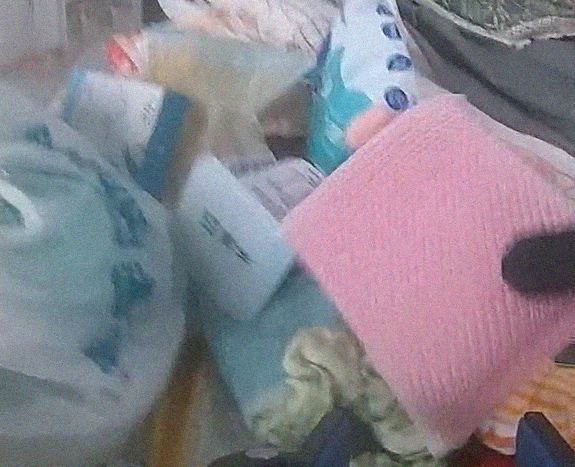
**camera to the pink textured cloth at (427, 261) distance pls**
190 mm

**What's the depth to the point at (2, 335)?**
198 mm

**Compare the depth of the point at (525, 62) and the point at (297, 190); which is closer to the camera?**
The point at (297, 190)

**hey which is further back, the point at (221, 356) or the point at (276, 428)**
The point at (221, 356)

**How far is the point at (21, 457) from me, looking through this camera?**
202 mm

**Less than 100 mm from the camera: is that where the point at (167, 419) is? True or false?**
False

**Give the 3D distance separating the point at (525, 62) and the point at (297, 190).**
329 mm

